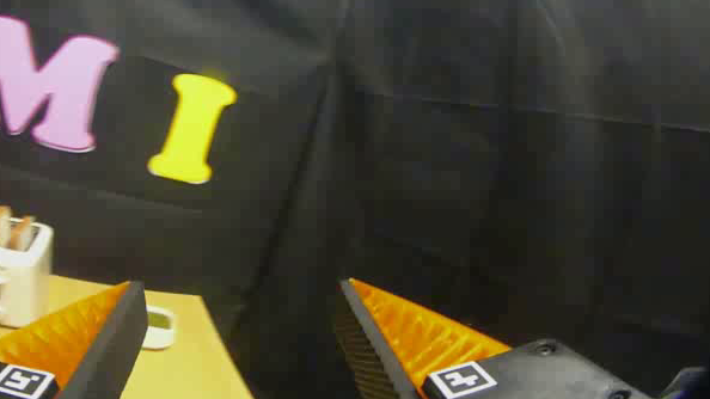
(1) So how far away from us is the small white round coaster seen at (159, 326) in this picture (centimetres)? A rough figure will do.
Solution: Approx. 69 centimetres
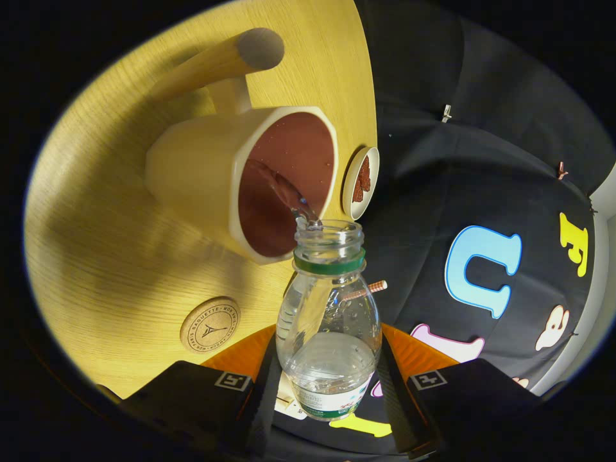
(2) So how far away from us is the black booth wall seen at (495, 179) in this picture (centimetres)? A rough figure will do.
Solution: Approx. 58 centimetres
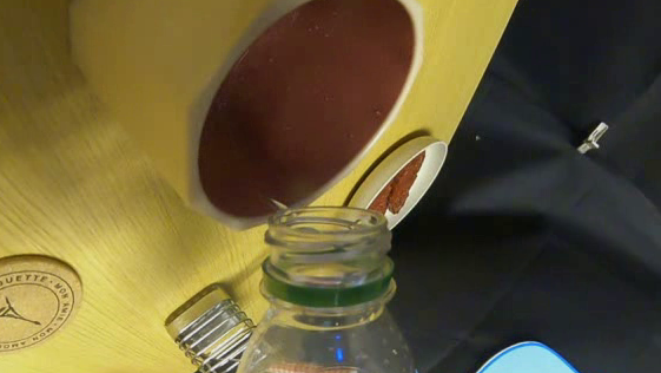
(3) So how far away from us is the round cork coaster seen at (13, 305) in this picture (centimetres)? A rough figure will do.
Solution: Approx. 15 centimetres
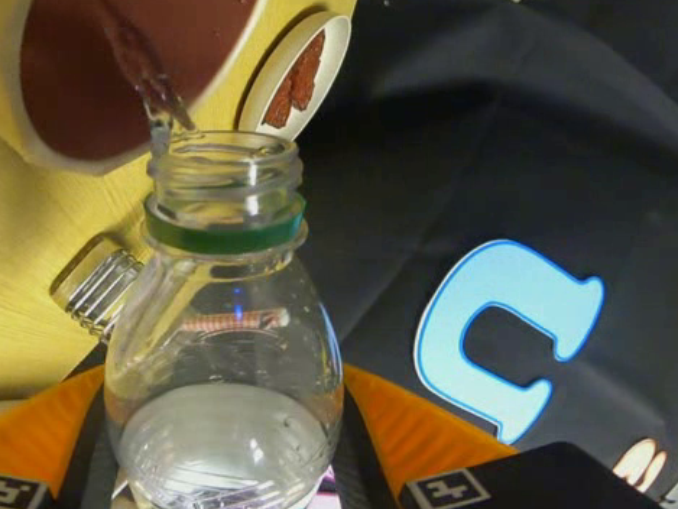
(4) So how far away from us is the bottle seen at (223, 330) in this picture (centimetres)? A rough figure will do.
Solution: Approx. 10 centimetres
